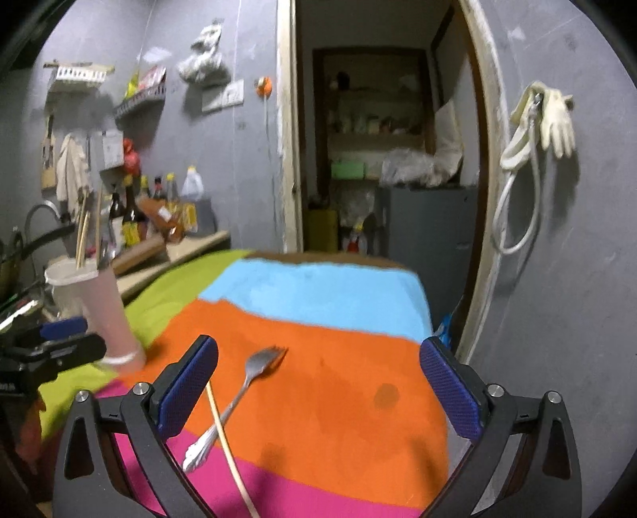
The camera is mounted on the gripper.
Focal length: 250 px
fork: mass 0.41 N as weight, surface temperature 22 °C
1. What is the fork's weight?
The fork's weight is 0.41 N.
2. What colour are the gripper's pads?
The gripper's pads are dark blue.
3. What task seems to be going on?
The gripper seems to be about to handle the utensils lying on the colourful striped surface.
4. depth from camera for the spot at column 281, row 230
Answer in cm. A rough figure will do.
Around 81 centimeters.
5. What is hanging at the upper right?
A pair of pale gloves is hanging on the wall there.
